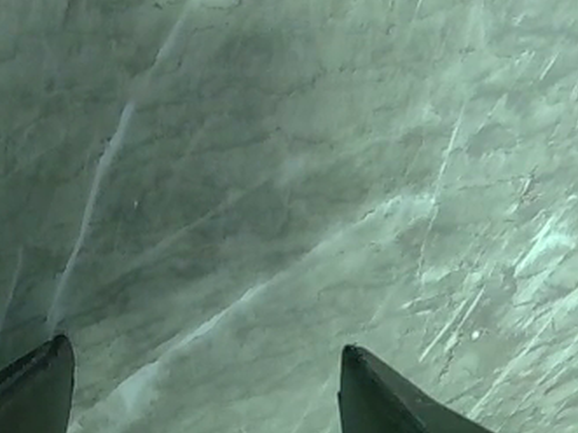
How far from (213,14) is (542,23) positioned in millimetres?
86

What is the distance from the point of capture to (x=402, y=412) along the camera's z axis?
102mm

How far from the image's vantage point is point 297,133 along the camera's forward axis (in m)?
0.15

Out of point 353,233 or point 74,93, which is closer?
point 74,93

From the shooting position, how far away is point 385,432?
107mm

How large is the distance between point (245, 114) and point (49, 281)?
0.171ft

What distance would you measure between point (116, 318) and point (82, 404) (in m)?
0.03

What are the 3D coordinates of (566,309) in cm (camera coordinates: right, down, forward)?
(10.1, 3.5, 25.6)

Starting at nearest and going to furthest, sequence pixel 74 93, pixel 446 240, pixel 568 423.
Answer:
pixel 74 93, pixel 446 240, pixel 568 423

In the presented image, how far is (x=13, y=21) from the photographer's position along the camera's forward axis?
107mm

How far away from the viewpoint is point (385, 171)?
0.17 m

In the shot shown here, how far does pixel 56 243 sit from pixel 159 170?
25mm

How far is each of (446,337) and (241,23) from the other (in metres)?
0.14

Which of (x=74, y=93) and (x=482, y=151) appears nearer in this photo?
(x=74, y=93)

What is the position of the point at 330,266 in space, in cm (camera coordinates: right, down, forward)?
(1.1, 1.3, 17.7)

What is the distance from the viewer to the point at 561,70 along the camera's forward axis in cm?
18.3

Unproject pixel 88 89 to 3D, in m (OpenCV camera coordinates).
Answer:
(-0.035, -0.022, 0.120)

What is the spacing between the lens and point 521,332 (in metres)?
0.25

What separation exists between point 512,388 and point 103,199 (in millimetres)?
198

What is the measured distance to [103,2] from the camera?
0.11 meters

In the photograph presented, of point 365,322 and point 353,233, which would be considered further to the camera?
point 365,322

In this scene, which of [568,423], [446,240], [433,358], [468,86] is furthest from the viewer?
[568,423]

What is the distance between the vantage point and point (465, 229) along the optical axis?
0.649ft
